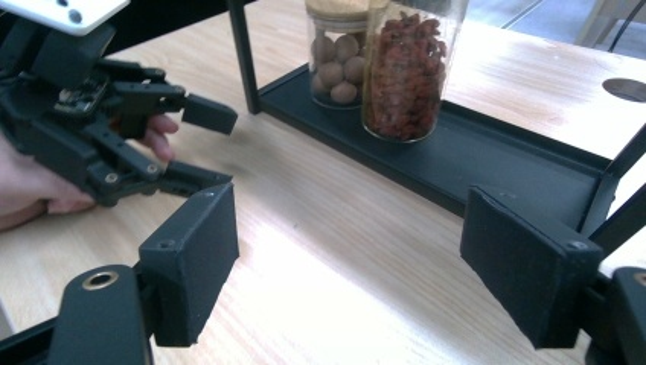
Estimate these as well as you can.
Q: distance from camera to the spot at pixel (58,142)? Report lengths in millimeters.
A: 159 mm
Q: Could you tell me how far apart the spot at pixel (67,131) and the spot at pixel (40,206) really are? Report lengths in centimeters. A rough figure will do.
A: 10 cm
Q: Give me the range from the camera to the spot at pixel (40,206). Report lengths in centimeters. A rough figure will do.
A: 23 cm
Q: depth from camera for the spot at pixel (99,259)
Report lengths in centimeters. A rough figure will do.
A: 21 cm
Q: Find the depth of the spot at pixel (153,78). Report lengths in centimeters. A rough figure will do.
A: 23 cm
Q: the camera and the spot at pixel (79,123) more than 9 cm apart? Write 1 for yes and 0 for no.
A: 1
